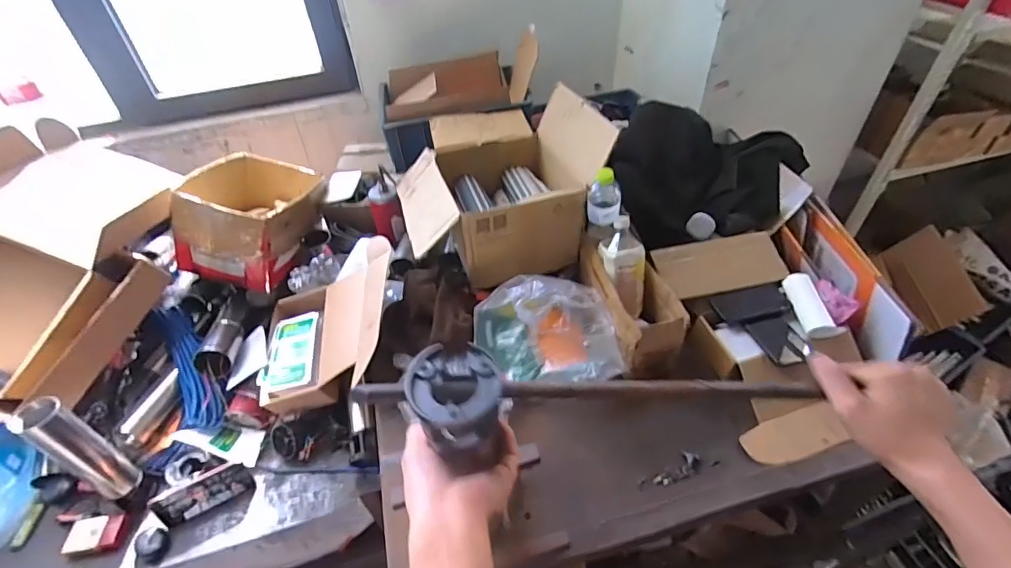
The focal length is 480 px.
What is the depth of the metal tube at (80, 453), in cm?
84.4
